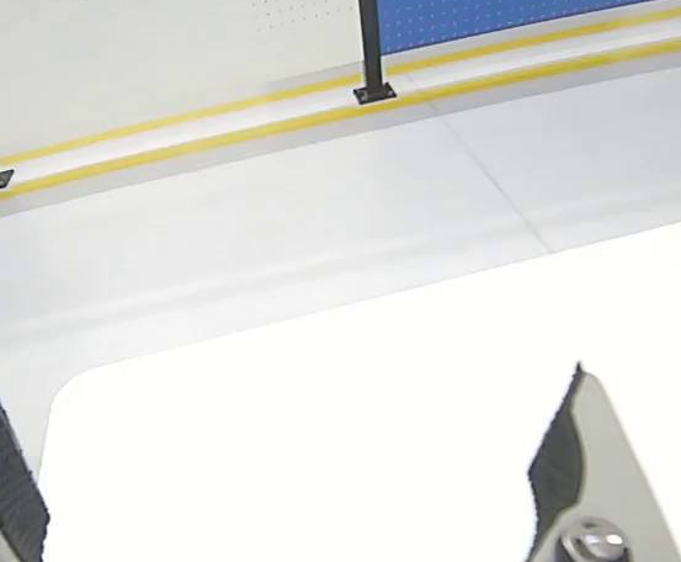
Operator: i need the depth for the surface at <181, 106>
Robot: 2.15 metres
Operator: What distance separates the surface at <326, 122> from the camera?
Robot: 2.14 metres
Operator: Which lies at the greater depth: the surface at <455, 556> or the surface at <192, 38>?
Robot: the surface at <192, 38>
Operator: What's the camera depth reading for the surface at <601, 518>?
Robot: 0.09 metres
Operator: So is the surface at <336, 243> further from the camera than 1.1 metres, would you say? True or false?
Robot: true
